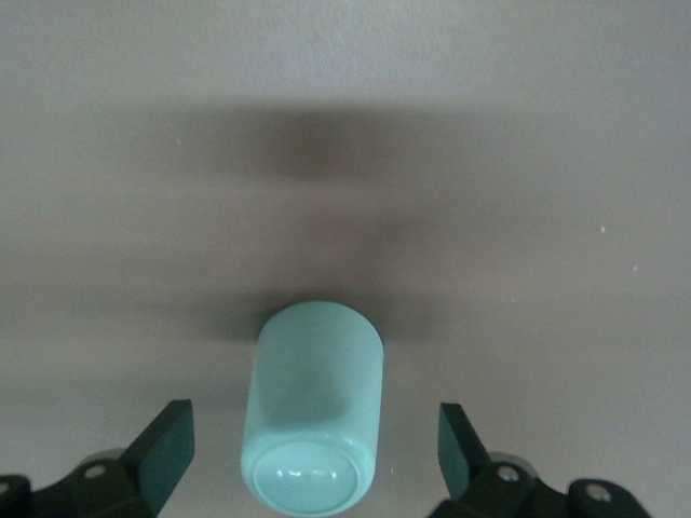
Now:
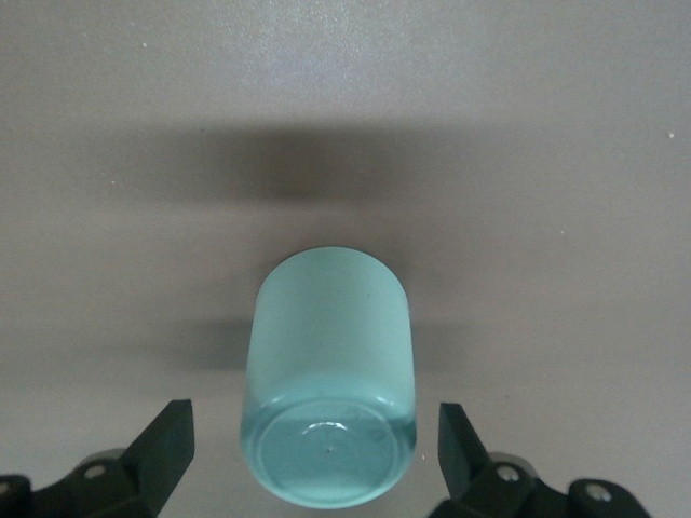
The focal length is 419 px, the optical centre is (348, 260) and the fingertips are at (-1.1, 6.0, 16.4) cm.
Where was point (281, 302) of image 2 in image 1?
[276, 352]
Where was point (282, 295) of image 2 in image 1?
[277, 345]
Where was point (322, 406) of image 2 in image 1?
[304, 446]
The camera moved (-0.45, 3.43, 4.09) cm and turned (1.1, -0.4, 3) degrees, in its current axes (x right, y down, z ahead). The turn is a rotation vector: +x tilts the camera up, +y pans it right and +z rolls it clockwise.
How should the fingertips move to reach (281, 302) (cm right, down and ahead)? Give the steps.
Match in image 1: (276, 352)
Lens distortion: small
Corrected for the turn = (276, 352) rotated by (-1.1, 0.4, -3) degrees = (284, 364)
Parallax in y = 364 - 302 = 62 px
Pixels from centre = 364 - 260 = 104 px
Depth = (focal length * move down - pixels from centre * move ahead) / parallax = (419 * 3.43 - 104 * 4.09) / 62 = (1437.17 - 425.36) / 62 = 1011.81 / 62 = 16.3 cm
Right of the camera = (x - centre x) * depth / focal length = (281 - 348) * 16.3 / 419 = -2.6 cm
Down from the camera = (y - centre y) * depth / focal length = (302 - 260) * 16.3 / 419 = 1.6 cm
From the fingertips = (right, down, depth) - fingertips = (-2.6, 1.6, 16.3) - (-1.1, 6.0, 16.4) = (-1.5, -4.4, -0.1) cm
Between the fingers? no
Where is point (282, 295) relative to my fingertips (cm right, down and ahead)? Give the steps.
Match in image 1: (277, 345)
Lens distortion: small
Corrected for the turn = (277, 345) rotated by (-1.1, 0.4, -3) degrees = (284, 357)
Parallax in y = 357 - 295 = 62 px
Pixels from centre = 357 - 260 = 97 px
Depth = (focal length * move down - pixels from centre * move ahead) / parallax = (419 * 3.43 - 97 * 4.09) / 62 = (1437.17 - 396.73) / 62 = 1040.44 / 62 = 16.8 cm
Right of the camera = (x - centre x) * depth / focal length = (282 - 348) * 16.8 / 419 = -2.6 cm
Down from the camera = (y - centre y) * depth / focal length = (295 - 260) * 16.8 / 419 = 1.4 cm
From the fingertips = (right, down, depth) - fingertips = (-2.6, 1.4, 16.8) - (-1.1, 6.0, 16.4) = (-1.5, -4.6, 0.4) cm
Between the fingers? no
